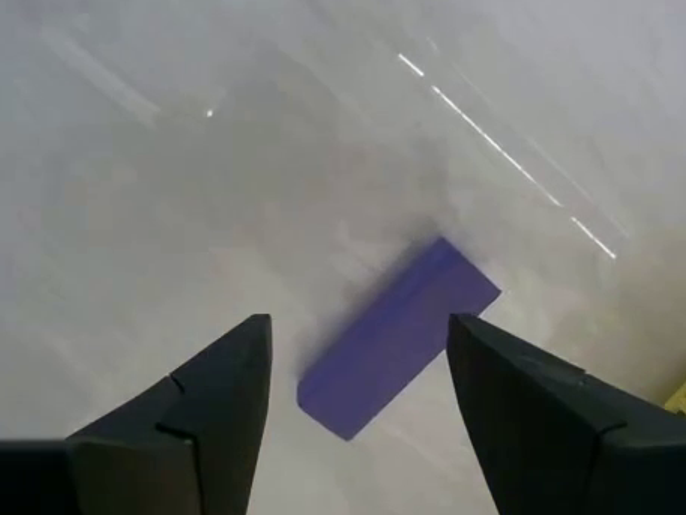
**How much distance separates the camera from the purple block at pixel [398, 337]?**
6.4 in

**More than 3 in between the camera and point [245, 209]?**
Yep

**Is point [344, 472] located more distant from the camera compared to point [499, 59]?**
Yep

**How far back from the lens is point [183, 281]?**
6.6 in

